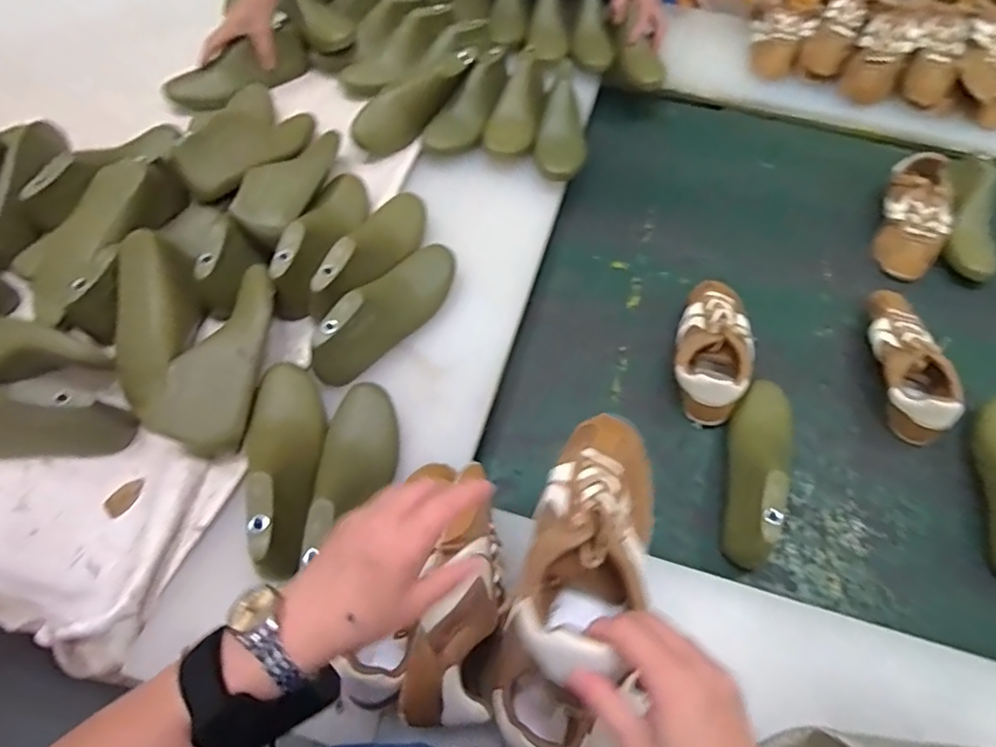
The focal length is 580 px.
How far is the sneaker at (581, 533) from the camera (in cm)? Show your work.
Edge pixels: (624, 419), (557, 684)
Actual span parallel to the image plane ≈ 20.2 cm
Span in the image = √((624 − 557)² + (684 − 419)²) = 273 px
Distance from the camera = focal length × actual span / span in the image = 580 × 20.2 / 273 = 42.9 cm
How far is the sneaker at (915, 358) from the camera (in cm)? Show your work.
Edge pixels: (888, 290), (925, 445)
Actual span parallel to the image plane ≈ 20.9 cm
Span in the image = √((925 − 888)² + (445 − 290)²) = 159 px
Distance from the camera = focal length × actual span / span in the image = 580 × 20.9 / 159 = 76.2 cm
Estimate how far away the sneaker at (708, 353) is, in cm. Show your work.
Edge pixels: (720, 281), (708, 426)
Actual span parallel to the image plane ≈ 19.2 cm
Span in the image = √((720 − 708)² + (426 − 281)²) = 145 px
Distance from the camera = focal length × actual span / span in the image = 580 × 19.2 / 145 = 76.8 cm
